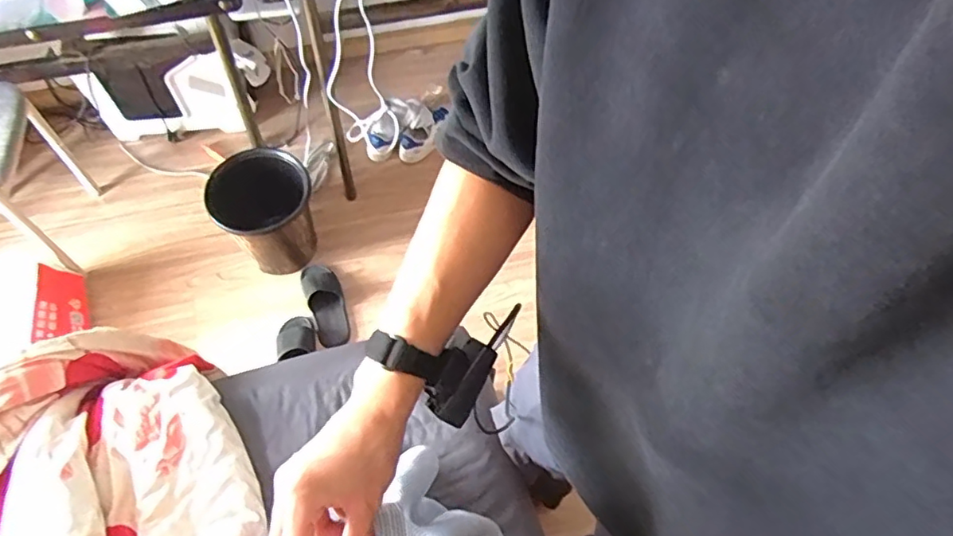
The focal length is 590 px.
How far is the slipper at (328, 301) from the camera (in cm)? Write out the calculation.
Edge pixels: (314, 264), (340, 345)
True span across the line of sight ≈ 23.8 cm
Span in pixels = √((340 − 314)² + (345 − 264)²) = 85 px
Depth = focal length × true span / span in pixels = 590 × 23.8 / 85 = 165.2 cm
